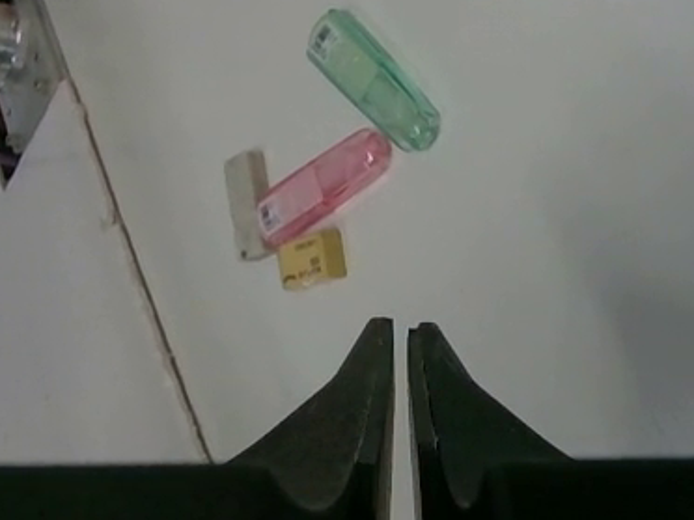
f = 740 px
Input: Pixel x=543, y=327 vs pixel x=290, y=215, which is nearer the lens?
Output: pixel x=543, y=327
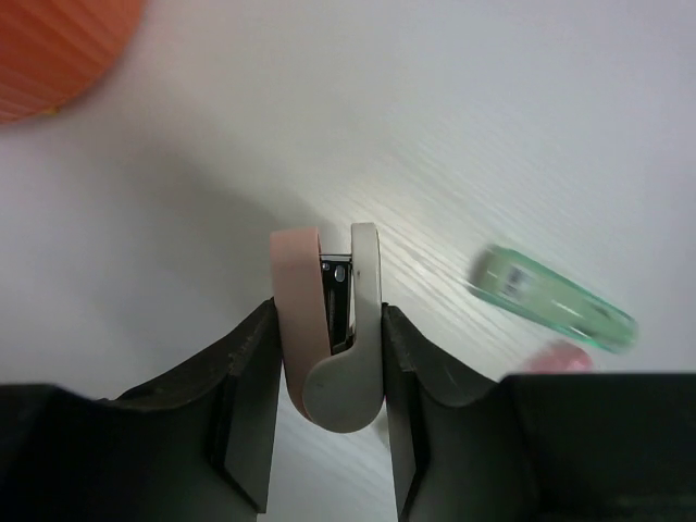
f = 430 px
Input: Pixel x=258, y=461 vs pixel x=184, y=245, which is nearer the lens?
Output: pixel x=258, y=461
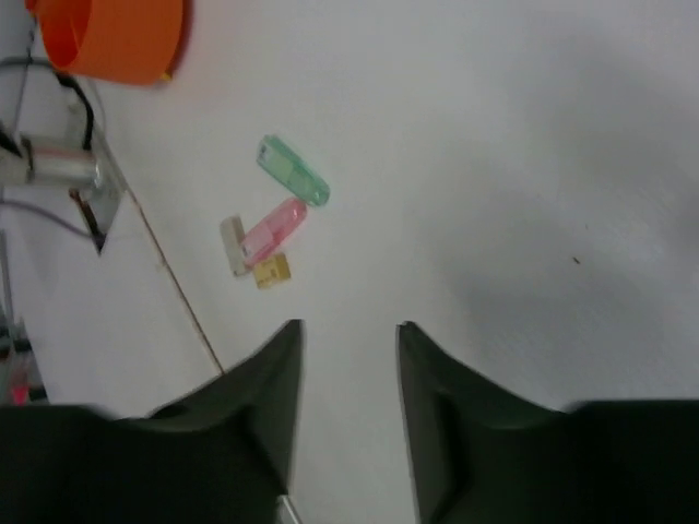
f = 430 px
Input: Pixel x=520, y=191 vs pixel x=113, y=28, which is nearer the lens?
Output: pixel x=520, y=191
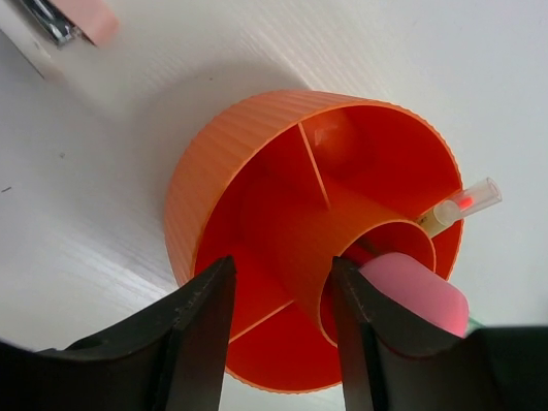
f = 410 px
Input: Pixel x=357, y=290 vs pixel x=50, y=10, which is nearer the lens?
Output: pixel x=357, y=290
